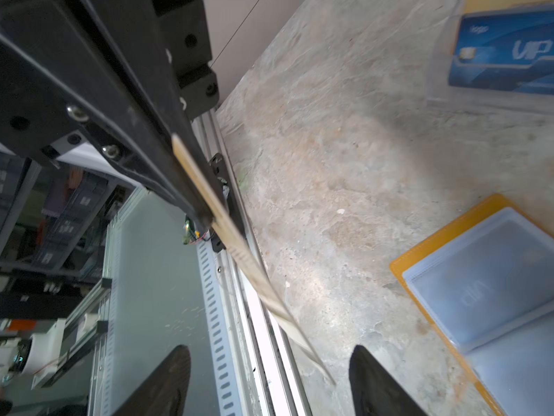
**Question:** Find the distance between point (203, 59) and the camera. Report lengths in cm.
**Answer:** About 13.1 cm.

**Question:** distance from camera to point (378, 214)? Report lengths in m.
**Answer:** It's roughly 0.267 m from the lens.

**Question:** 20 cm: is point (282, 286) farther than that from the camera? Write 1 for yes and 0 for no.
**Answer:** 1

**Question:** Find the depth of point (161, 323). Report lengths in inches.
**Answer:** 17.2 in or so.

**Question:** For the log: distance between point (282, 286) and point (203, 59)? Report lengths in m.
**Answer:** 0.253 m

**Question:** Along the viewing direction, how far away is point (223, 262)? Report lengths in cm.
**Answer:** Approximately 38.4 cm.

